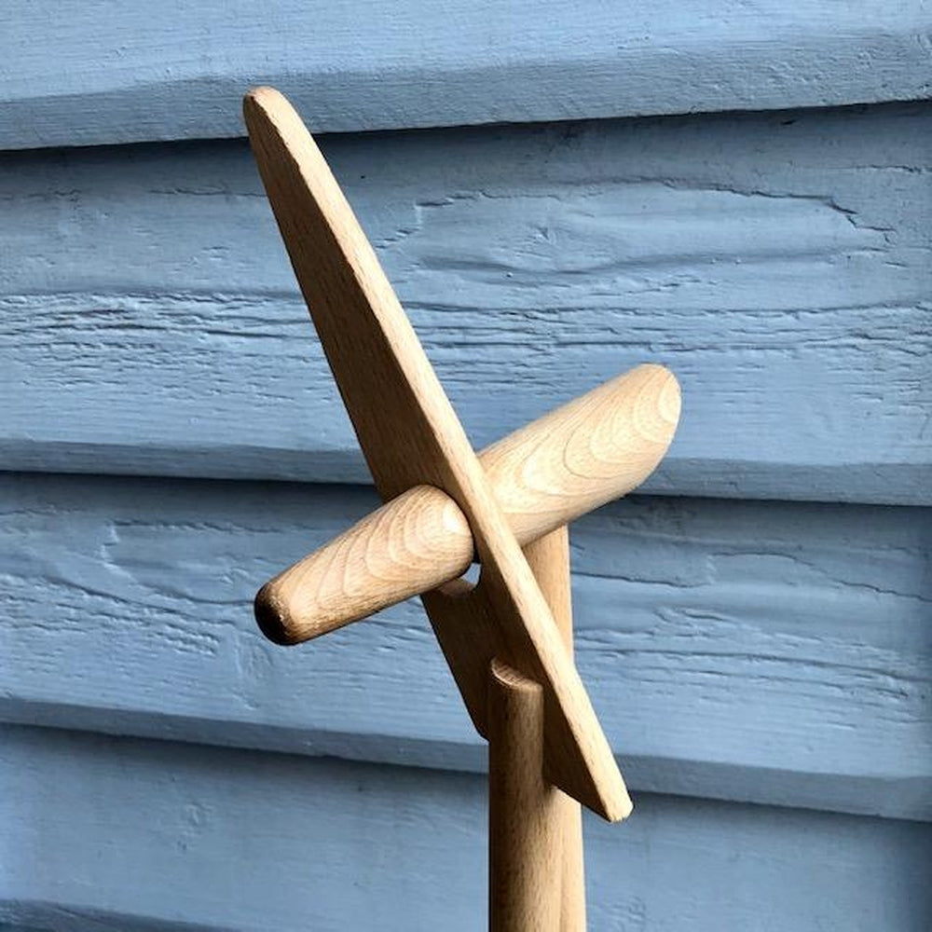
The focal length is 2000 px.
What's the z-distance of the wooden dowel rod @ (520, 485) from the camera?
0.553m

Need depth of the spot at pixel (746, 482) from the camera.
0.728m

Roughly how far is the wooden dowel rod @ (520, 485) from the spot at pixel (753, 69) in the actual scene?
0.209m

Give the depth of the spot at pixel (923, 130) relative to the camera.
0.688m

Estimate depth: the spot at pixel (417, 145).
0.726m

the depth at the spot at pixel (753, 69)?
0.683m

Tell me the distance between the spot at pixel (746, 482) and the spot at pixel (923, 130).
0.139m

